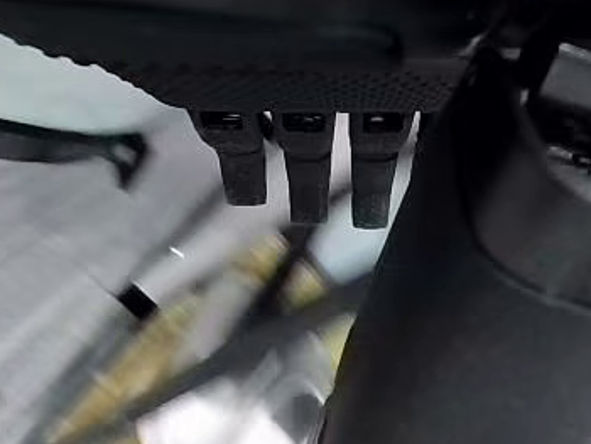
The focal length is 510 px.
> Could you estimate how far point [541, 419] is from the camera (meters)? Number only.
0.064
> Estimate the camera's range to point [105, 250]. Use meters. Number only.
0.829
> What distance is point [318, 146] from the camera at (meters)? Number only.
0.140
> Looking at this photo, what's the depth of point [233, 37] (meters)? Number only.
0.063
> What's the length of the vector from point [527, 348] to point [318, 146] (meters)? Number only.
0.092
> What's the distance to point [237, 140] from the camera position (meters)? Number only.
0.141
